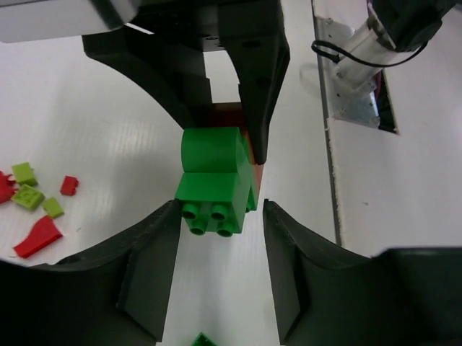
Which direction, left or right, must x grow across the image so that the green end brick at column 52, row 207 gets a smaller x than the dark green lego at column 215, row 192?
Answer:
right
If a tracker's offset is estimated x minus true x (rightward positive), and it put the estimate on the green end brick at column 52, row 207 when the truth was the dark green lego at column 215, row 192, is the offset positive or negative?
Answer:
negative
